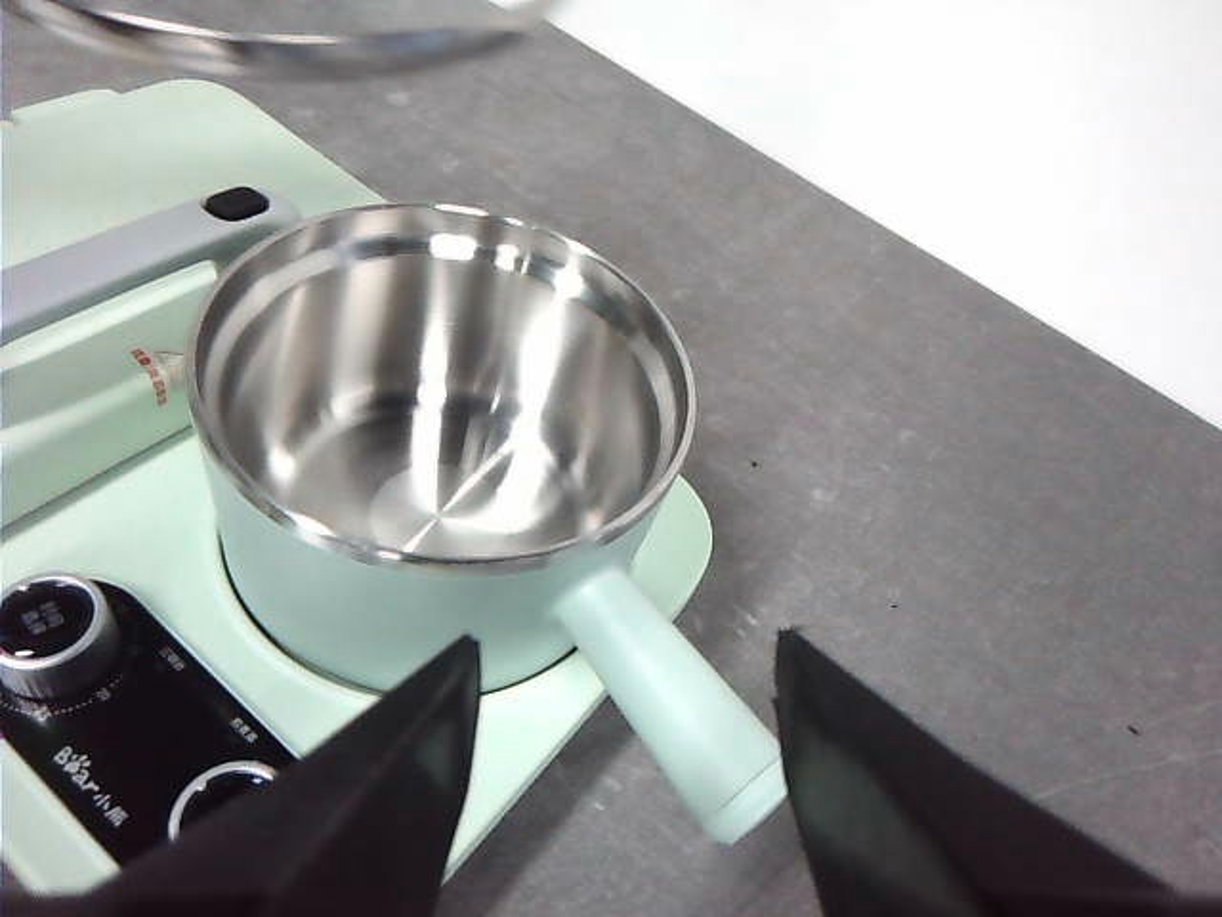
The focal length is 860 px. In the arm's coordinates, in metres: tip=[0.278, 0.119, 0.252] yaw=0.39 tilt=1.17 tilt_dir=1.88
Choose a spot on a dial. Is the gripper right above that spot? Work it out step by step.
Dial: at (62, 639)
Where the gripper would land: below the picture
Error right in the picture ≈ -0.141 m
Error up in the picture ≈ 0.076 m
Picture right, in the arm's axes = (cos(yaw), sin(yaw)) = (cos(0.39), sin(0.39)) = (0.925, 0.380)
Picture up, in the arm's axes = (-sin(yaw), cos(yaw)) = (-0.380, 0.925)
Move = error right * picture right + error up * picture up = -0.141 * (0.925, 0.380) + 0.076 * (-0.380, 0.925) = (-0.159, 0.017) m
Goal = tip + move = (0.278, 0.119) + (-0.159, 0.017) = (0.119, 0.136) m
Length of the move = sqrt((-0.159)^2 + 0.017^2) = 0.160 m
Lined up (within 0.02 m)? 0.160 >= 0.02, so no
